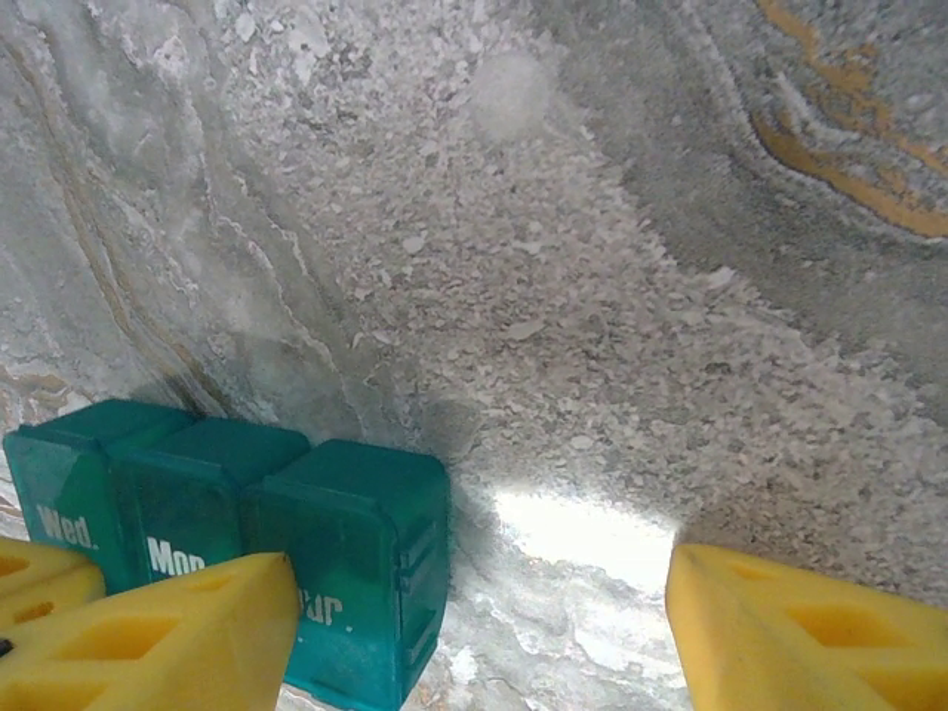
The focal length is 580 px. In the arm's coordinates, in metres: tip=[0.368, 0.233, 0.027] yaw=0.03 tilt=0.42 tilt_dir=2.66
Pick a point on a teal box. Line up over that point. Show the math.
Teal box: pixel (357, 511)
Going straight down, the gripper lands at: (506, 537)
Error right in the picture ≈ -0.016 m
Error up in the picture ≈ 0.012 m
Picture right, in the arm's axes = (cos(yaw), sin(yaw)) = (cos(0.03), sin(0.03)) = (1.000, 0.030)
Picture up, in the arm's axes = (-sin(yaw), cos(yaw)) = (-0.030, 1.000)
Move = error right · picture right + error up · picture up = -0.016 · (1.000, 0.030) + 0.012 · (-0.030, 1.000) = (-0.016, 0.012) m
Goal = tip + move = (0.368, 0.233) + (-0.016, 0.012) = (0.352, 0.245) m
Distance to move = √((-0.016)² + 0.012²) = 0.02000 m
Lined up before the move (within 0.02 m)? 0.02000 ≥ 0.02, so no
